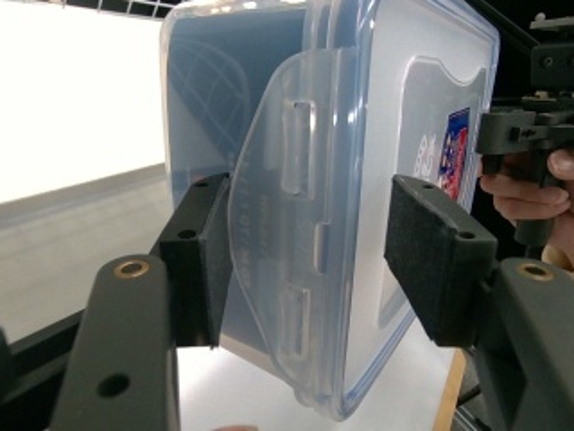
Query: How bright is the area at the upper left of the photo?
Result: Very bright, almost pure white
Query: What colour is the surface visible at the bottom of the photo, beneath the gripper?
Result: White
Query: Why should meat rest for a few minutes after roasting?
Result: Resting helps the meat hold on to its juices when it is cut.
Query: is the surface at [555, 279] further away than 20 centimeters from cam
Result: Nope
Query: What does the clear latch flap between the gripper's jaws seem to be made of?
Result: It seems to be made of translucent plastic.
